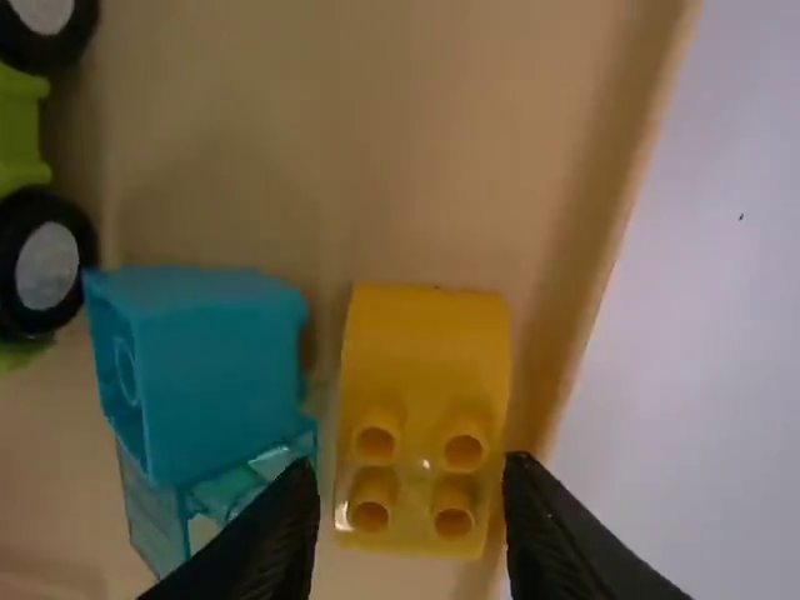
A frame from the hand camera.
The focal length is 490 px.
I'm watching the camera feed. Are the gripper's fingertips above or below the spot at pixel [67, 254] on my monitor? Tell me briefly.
The gripper's fingertips appear below the spot at pixel [67, 254] in the camera image.
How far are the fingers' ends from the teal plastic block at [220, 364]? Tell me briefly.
From the fingertips, the distance to the teal plastic block at [220, 364] comes to 4.3 cm.
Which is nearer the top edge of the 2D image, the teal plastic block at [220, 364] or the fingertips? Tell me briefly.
The teal plastic block at [220, 364] is nearer the top of the 2D image than the fingertips.
